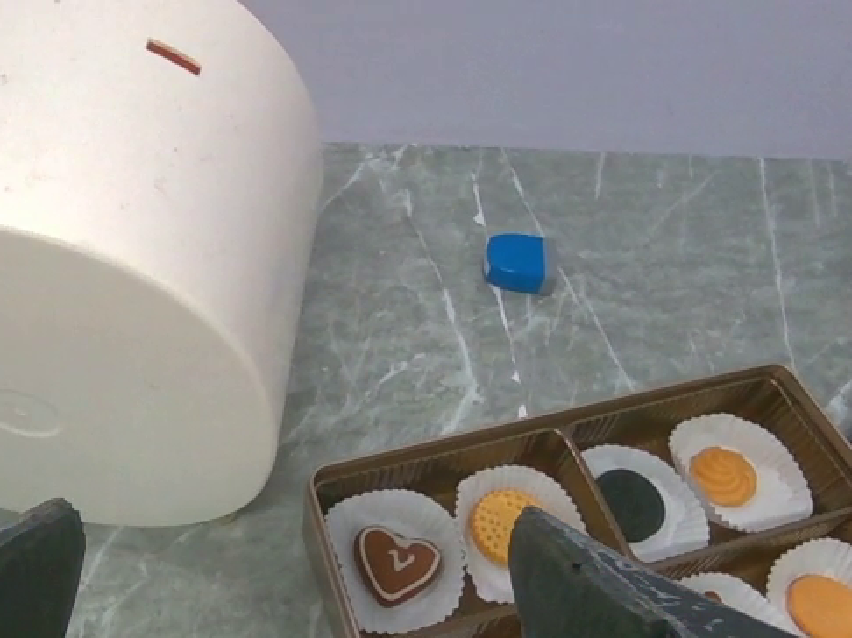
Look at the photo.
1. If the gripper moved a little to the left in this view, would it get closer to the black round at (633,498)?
No.
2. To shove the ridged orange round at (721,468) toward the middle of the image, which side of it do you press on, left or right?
Right.
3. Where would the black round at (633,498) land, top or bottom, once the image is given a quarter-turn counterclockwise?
Top.
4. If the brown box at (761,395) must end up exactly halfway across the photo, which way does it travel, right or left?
Left.
